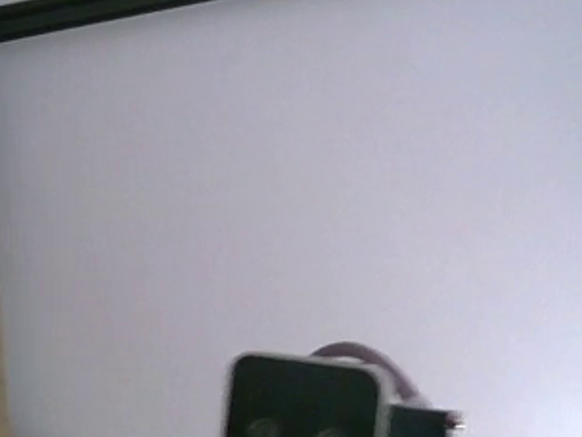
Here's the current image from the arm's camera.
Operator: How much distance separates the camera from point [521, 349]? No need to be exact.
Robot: Approximately 78 cm
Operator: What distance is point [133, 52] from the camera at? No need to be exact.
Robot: Approximately 87 cm
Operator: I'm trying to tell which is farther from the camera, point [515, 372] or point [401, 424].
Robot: Point [515, 372]
